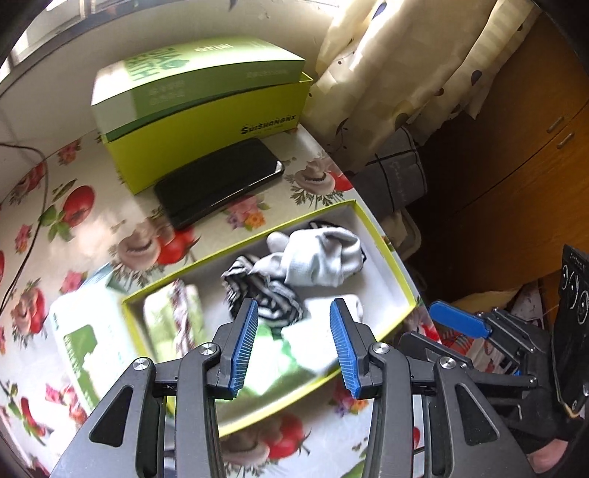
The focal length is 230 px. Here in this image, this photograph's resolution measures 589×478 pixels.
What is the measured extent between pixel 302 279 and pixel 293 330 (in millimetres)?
48

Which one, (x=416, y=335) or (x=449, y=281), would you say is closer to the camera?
(x=416, y=335)

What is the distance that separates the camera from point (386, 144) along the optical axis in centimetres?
57.0

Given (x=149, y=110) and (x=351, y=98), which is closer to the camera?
(x=149, y=110)

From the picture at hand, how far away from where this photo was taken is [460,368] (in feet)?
0.186

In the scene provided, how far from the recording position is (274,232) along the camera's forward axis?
229 mm

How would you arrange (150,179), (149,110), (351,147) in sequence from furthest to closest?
(351,147)
(150,179)
(149,110)

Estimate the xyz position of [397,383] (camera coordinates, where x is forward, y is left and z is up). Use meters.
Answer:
(0.057, -0.033, -0.046)

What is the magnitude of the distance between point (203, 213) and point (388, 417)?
0.254m

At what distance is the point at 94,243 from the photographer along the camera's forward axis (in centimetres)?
20.3

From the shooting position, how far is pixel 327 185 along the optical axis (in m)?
0.314

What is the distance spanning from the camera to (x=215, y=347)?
0.255 ft

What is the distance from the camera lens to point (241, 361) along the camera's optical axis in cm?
7.9

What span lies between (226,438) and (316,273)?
0.664 feet

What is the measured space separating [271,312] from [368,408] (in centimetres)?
17.3

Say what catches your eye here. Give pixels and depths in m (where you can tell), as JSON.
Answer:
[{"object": "green-white packet", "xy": [84, 347]}, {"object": "shallow yellow-green box", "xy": [382, 243], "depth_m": 0.259}, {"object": "black phone", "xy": [222, 183], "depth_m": 0.265}, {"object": "closed green box", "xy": [203, 105], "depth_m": 0.201}]

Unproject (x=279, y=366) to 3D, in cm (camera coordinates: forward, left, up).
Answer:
(18.0, 1.3, -11.3)

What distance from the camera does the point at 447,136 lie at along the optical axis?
0.617 meters
